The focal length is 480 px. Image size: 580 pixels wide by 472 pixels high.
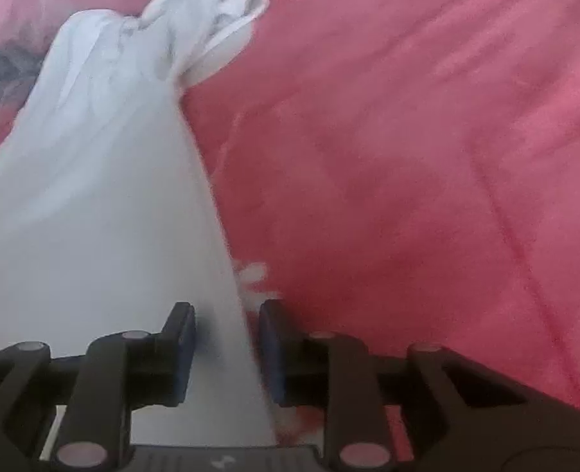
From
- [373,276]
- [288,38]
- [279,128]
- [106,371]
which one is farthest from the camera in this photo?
[288,38]

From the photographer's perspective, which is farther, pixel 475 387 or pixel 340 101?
pixel 340 101

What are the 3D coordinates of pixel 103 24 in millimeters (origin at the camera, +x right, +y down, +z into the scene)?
(-145, -168, 334)

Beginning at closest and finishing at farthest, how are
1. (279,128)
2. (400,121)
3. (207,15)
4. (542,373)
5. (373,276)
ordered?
(542,373) < (373,276) < (400,121) < (279,128) < (207,15)

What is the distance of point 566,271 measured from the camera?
0.112 meters

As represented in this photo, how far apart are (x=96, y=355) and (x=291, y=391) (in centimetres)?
3.9

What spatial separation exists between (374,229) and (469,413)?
3.57 inches

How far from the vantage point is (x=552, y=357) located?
0.333 feet

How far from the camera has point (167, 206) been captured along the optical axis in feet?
0.608

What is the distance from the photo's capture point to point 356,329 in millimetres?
134

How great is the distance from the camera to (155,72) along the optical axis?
0.279m

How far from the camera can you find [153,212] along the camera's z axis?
0.189 metres

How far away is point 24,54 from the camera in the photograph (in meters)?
0.431

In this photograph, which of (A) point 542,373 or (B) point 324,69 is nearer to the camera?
(A) point 542,373

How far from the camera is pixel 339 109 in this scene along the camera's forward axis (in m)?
0.197

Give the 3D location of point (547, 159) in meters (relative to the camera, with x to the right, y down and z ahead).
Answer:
(0.081, -0.022, 0.132)

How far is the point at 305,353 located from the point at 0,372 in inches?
2.33

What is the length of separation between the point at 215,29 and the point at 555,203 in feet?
0.871

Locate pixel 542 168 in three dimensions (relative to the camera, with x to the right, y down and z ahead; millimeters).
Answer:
(78, -19, 132)

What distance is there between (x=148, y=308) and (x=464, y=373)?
0.369 ft

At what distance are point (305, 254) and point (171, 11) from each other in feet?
0.836

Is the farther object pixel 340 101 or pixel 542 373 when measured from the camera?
pixel 340 101

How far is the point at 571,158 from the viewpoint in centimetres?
12.8
